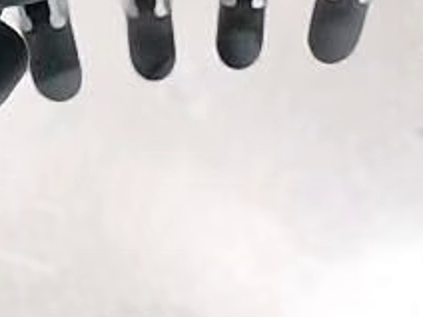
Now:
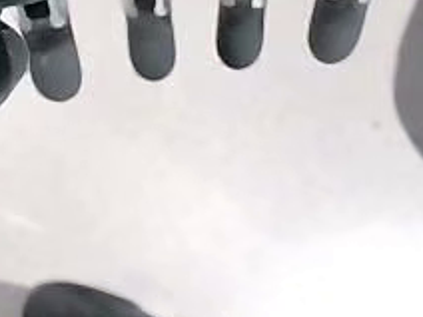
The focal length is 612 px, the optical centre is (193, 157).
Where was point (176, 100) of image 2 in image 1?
[211, 126]
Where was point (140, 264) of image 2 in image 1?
[191, 298]
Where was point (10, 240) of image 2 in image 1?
[56, 284]
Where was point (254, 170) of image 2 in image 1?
[299, 190]
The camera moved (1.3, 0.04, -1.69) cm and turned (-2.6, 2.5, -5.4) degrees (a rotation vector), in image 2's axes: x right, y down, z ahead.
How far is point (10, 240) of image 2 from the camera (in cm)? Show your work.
Same point in image 1: (56, 284)
Lens distortion: small
Corrected for the turn = (56, 284) rotated by (2.6, -2.5, 5.4) degrees = (19, 242)
Shift in x = 19 - 10 = 9 px, too small to triangulate
Depth by eye ≈ 60.2 cm
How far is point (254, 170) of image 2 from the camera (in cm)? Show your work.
Same point in image 1: (299, 190)
Lens distortion: small
Corrected for the turn = (299, 190) rotated by (2.6, -2.5, 5.4) degrees = (269, 171)
Shift in x = 269 - 254 = 15 px
Pixels from centre = 269 - 193 = 76 px
Depth = (focal length · move right - pixels from centre · move ahead) / shift = (612 · 1.3 - 76 · (-1.69)) / 15 = (795.6 - (-128.44)) / 15 = 924.04 / 15 = 61.6 cm
